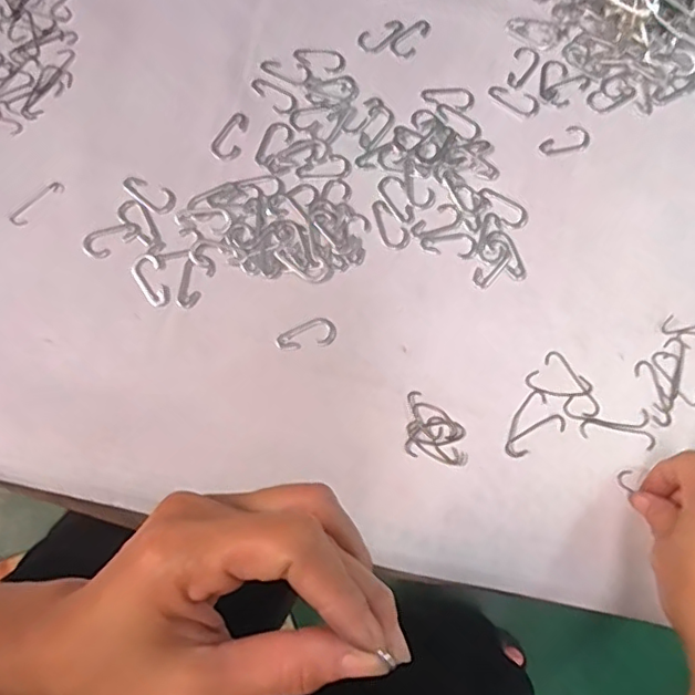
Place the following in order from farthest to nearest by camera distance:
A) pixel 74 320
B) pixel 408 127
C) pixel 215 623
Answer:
1. pixel 408 127
2. pixel 74 320
3. pixel 215 623

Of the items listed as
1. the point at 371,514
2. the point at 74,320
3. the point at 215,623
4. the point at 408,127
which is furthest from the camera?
the point at 408,127

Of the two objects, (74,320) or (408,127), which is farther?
(408,127)

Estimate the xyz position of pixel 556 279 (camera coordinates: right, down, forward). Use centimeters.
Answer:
(13.6, -4.4, 40.5)

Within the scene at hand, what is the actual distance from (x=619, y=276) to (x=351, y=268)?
0.175 meters

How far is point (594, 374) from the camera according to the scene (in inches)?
15.26

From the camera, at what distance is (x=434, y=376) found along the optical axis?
1.272ft

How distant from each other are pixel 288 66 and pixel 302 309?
18.1cm

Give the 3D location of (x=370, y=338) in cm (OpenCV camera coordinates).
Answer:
(1.4, -0.6, 39.4)

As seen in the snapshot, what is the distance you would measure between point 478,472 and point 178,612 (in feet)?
0.747

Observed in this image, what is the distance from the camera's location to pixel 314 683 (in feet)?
0.618

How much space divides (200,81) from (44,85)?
0.110 metres

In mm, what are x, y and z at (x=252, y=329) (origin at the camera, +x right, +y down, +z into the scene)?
(-59, -11, 391)

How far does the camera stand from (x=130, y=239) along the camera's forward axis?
41.1 centimetres

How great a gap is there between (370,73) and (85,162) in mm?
206

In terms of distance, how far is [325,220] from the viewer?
412mm

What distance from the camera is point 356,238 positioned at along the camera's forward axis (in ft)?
1.349

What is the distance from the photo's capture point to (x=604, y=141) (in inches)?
16.97

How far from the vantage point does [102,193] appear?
0.419m

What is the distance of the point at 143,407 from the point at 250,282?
4.04 inches

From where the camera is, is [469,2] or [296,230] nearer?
[296,230]

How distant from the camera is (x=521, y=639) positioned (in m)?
1.031

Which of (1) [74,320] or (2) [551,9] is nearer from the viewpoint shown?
(1) [74,320]
